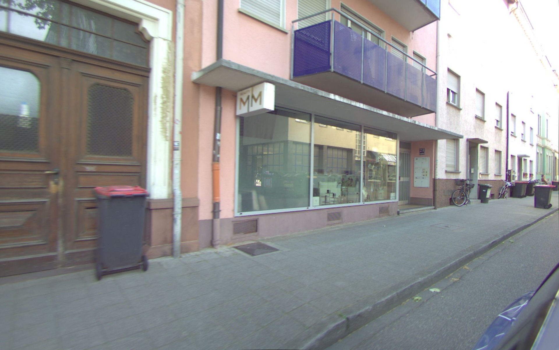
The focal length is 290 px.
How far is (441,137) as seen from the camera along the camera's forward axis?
10929 millimetres

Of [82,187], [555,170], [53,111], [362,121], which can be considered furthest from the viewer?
[555,170]

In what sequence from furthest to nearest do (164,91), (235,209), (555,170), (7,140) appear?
1. (555,170)
2. (235,209)
3. (164,91)
4. (7,140)

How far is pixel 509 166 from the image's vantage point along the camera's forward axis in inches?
732

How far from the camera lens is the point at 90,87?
400 cm

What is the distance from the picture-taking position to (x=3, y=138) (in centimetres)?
343

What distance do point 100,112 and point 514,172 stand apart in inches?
908

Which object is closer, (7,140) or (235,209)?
(7,140)

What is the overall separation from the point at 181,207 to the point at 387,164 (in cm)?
675

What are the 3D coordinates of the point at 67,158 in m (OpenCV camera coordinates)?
(-2.74, -0.16, 3.80)

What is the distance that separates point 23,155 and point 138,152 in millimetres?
1317

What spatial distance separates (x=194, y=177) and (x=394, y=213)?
667 cm

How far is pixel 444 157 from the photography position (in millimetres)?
11644

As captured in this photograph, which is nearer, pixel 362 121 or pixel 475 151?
pixel 362 121

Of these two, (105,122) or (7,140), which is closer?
(7,140)

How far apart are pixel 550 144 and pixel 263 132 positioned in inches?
1387

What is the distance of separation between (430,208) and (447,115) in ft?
12.8

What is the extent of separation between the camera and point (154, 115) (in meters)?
4.35

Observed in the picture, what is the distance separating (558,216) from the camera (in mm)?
10941

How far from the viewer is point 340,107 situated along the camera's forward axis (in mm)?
6292

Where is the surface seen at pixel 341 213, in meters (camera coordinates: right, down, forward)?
(1.65, 1.03, 7.31)

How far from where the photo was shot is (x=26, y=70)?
3603mm

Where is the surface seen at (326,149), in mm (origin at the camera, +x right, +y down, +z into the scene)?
(2147, -911, 12297)
